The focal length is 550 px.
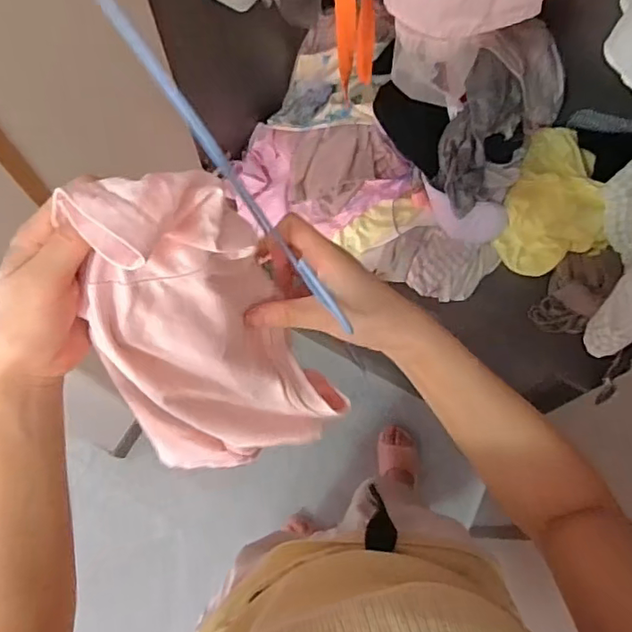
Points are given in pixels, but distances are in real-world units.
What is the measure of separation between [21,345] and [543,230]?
3.071 feet

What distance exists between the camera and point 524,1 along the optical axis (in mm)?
588

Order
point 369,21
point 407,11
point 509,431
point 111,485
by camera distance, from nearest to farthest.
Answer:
point 509,431 → point 407,11 → point 369,21 → point 111,485

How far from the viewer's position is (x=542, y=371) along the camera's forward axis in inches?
40.97

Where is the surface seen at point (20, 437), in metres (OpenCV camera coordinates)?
(-0.183, 0.075, 0.338)

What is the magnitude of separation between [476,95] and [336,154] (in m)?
0.26

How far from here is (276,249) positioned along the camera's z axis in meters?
0.41

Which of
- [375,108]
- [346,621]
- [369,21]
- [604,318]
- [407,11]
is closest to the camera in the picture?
[346,621]

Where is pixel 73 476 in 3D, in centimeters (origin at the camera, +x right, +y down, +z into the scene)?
(-62.1, 41.1, 140.0)

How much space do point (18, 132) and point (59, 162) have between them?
0.06 m

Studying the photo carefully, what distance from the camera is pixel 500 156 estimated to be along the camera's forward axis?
1.07 m

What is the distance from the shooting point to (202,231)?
312mm

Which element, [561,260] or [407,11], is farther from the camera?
[561,260]

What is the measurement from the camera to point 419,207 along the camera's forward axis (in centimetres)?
100.7

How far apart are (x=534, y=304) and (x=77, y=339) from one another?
2.903 ft

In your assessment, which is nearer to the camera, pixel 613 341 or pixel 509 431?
pixel 509 431

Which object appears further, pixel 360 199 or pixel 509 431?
pixel 360 199

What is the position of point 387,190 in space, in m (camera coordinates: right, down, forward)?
(0.134, -0.233, 1.015)

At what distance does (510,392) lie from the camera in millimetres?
419

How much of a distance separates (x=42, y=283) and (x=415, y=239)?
0.84 metres

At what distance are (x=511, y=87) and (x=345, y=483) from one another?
1046 mm

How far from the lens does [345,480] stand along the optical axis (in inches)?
58.96

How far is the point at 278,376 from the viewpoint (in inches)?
16.91
